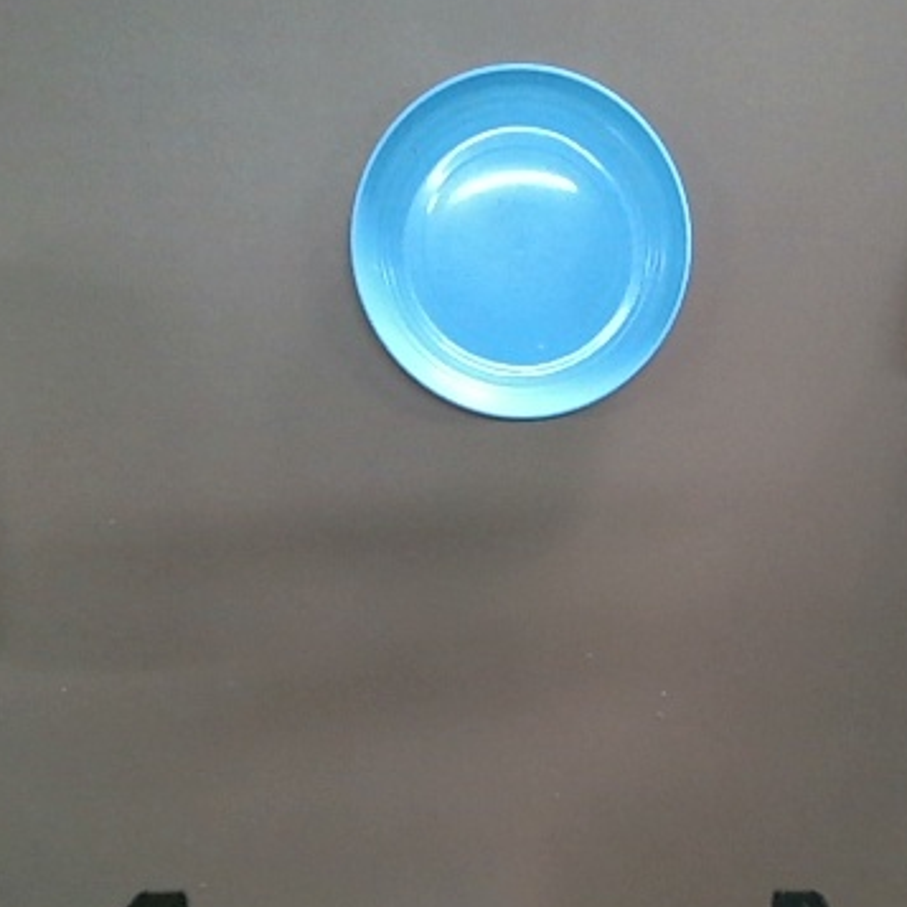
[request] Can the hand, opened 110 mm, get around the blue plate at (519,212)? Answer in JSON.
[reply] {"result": false}
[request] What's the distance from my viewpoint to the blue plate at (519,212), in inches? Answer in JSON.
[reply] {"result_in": 23}
